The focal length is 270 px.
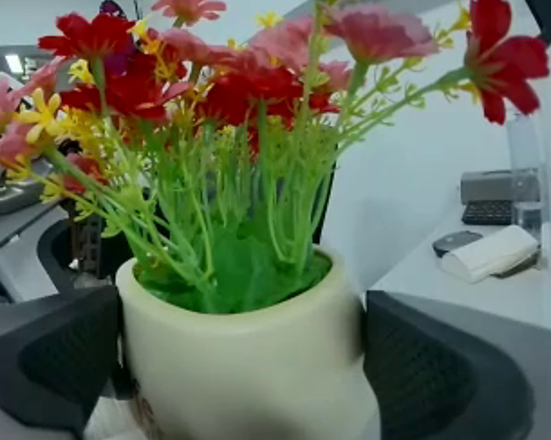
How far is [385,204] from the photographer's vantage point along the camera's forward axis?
3.314ft

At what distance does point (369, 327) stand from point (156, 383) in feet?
0.221

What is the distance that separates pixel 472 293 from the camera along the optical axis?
0.331 m

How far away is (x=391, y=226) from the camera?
1.018m

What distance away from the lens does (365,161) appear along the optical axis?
1.018 metres

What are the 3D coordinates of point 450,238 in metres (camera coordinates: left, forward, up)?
(-0.300, 0.445, -0.042)

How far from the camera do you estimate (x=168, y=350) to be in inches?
2.75

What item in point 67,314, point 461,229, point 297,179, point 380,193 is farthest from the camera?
point 380,193

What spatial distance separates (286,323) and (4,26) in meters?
2.859

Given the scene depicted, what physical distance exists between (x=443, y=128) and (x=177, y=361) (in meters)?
0.950

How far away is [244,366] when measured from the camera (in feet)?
0.228

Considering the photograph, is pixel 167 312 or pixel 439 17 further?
pixel 439 17

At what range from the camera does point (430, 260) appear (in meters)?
0.440

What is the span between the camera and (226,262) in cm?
8.5

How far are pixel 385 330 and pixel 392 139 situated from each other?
96.9cm

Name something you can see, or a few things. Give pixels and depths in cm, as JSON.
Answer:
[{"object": "pot", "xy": [250, 388], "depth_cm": 7.1}]

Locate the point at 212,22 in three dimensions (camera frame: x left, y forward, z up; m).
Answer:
(0.330, 1.224, 1.084)

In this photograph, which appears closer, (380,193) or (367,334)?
(367,334)
